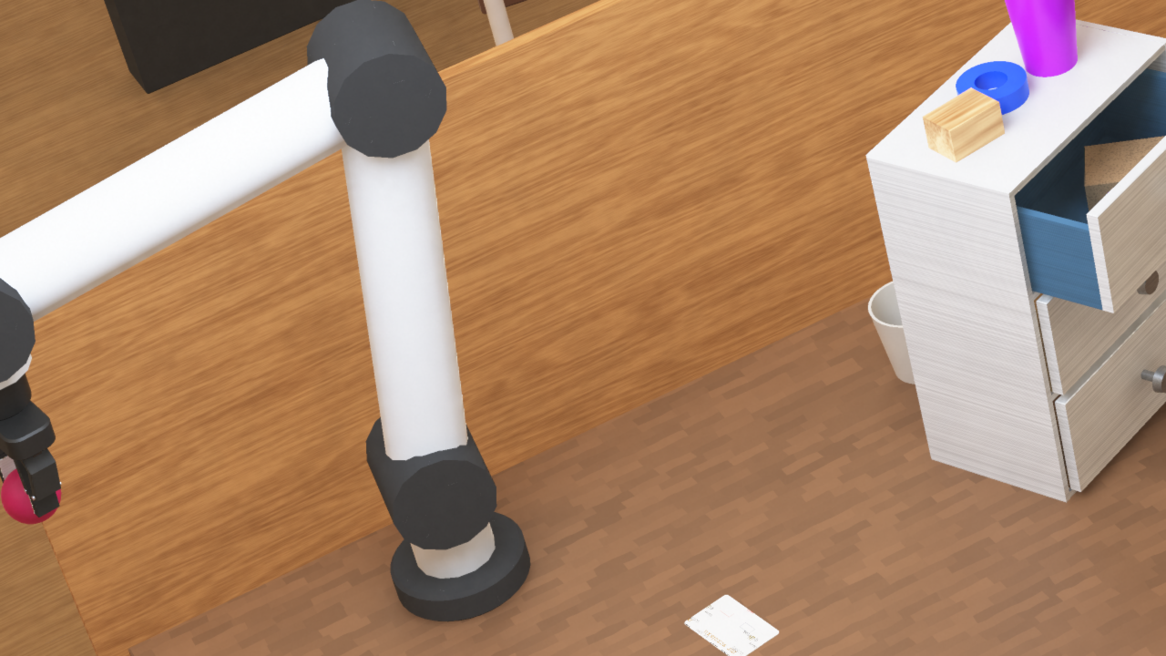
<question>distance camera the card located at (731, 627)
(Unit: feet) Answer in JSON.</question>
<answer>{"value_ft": 10.7}</answer>
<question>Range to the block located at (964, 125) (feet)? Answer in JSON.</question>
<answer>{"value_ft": 10.3}</answer>
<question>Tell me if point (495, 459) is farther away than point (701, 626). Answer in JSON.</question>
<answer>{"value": true}</answer>
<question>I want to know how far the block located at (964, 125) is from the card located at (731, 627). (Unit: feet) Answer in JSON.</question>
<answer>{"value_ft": 1.8}</answer>
